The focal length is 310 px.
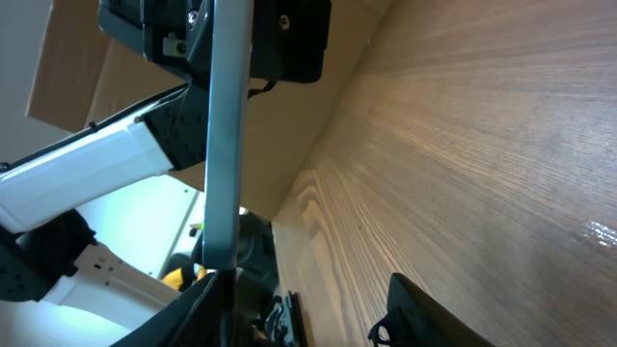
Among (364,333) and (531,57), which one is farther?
(364,333)

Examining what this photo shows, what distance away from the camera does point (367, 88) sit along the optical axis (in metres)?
0.715

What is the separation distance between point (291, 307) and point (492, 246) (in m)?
0.390

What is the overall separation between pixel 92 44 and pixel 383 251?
2.777 feet

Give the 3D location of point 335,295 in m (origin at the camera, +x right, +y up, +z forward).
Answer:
(0.047, -0.191, 0.484)

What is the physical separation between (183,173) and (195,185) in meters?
0.048

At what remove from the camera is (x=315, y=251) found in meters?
0.614

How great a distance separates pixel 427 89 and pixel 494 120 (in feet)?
0.543

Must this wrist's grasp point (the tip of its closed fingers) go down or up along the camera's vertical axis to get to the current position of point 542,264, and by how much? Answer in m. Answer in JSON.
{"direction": "down", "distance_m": 0.036}

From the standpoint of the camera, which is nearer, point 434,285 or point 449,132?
point 434,285

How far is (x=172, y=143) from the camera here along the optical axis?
26.1 cm

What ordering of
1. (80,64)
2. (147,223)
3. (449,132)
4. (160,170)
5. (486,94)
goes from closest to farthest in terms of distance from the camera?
(160,170)
(486,94)
(449,132)
(80,64)
(147,223)

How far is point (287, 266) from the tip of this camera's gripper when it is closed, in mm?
646

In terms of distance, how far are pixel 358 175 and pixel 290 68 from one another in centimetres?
43.3

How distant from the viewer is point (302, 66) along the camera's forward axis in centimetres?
17.2

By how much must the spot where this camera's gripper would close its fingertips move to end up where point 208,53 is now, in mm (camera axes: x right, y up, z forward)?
(-45, 90, 49)

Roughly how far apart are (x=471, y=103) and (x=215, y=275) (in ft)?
1.290

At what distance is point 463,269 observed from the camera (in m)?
0.301

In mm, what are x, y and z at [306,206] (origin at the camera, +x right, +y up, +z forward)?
(1, -83, 764)

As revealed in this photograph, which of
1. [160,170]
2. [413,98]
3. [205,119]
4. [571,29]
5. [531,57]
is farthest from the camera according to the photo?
[413,98]

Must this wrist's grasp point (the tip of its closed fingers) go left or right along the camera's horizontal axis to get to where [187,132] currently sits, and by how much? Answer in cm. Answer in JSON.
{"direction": "left", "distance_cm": 9.7}

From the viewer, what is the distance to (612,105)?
0.791 feet

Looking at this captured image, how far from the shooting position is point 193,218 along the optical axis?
236.6 centimetres

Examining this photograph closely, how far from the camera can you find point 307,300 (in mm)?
564

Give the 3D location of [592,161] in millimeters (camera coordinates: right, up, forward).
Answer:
(220, 9, 237)

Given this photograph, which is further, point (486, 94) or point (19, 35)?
point (19, 35)

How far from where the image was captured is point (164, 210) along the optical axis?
2313 millimetres
